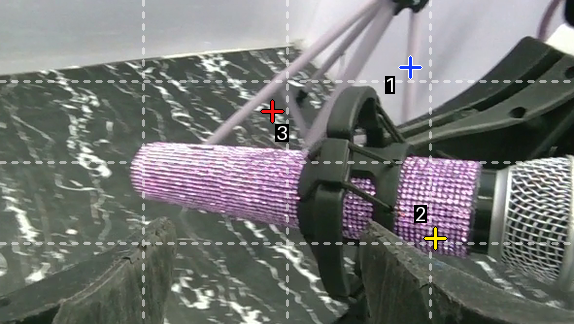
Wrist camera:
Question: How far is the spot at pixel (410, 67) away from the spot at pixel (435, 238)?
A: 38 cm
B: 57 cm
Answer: A

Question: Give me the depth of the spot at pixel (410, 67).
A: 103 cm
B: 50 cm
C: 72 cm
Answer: B

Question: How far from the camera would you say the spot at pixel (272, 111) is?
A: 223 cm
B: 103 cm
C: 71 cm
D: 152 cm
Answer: C

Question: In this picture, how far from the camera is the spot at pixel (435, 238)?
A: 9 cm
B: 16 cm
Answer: B

